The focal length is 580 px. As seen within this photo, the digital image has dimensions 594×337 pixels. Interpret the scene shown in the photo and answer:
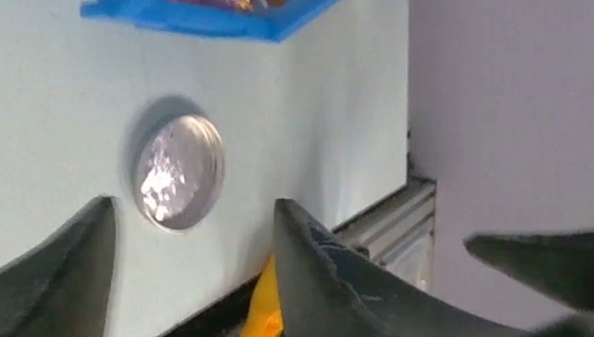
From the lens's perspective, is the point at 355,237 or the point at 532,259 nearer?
the point at 532,259

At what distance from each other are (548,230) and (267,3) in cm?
55.1

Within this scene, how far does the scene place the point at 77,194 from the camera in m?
0.355

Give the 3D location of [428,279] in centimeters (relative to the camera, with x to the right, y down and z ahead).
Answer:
(18.5, 16.0, 89.3)

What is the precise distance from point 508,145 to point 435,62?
0.463ft

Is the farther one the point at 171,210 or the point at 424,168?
the point at 424,168

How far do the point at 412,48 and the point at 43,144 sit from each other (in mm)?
602

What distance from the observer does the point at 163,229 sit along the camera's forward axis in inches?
16.59

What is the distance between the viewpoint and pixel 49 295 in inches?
3.15

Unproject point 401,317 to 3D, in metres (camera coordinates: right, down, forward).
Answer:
(0.013, 0.019, 0.077)

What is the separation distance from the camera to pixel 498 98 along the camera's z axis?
2.576ft

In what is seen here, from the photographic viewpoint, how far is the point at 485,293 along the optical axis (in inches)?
34.30

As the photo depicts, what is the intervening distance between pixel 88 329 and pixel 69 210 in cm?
26.9

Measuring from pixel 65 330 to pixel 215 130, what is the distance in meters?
0.366

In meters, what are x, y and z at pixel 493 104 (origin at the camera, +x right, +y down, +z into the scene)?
(0.246, -0.083, 0.792)

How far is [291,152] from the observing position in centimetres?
55.7

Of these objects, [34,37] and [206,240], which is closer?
[34,37]

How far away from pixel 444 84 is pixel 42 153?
60.6 cm

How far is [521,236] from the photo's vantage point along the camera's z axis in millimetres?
317

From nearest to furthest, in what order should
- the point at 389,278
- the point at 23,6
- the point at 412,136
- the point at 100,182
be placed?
the point at 389,278
the point at 23,6
the point at 100,182
the point at 412,136

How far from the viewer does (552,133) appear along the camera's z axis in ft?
2.503

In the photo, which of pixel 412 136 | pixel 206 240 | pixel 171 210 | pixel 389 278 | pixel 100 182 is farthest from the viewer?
pixel 412 136

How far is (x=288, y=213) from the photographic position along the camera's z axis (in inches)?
5.31
